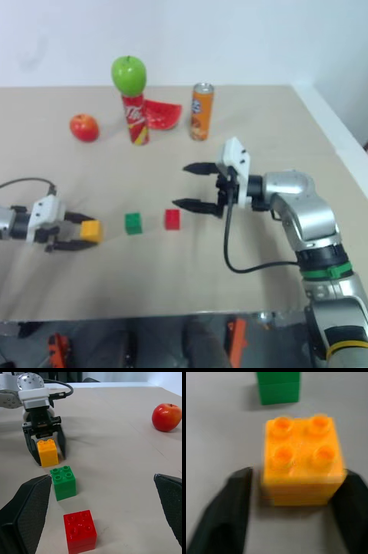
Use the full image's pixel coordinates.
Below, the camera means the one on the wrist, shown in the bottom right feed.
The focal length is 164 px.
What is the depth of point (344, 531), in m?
0.07
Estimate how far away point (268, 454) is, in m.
0.07
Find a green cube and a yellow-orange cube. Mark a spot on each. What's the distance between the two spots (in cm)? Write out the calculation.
Green cube: at (278, 381), depth ≈ 12.1 cm
Yellow-orange cube: at (301, 459), depth ≈ 7.2 cm
Gap in the image plane ≈ 6.0 cm
Depth gap = 12.1 - 7.2 = 4.9 cm
Total distance = sqrt(gap in the image plane^2 + depth gap^2) = sqrt(6.0^2 + 4.9^2) = 7.7 cm
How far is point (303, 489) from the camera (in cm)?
7.4
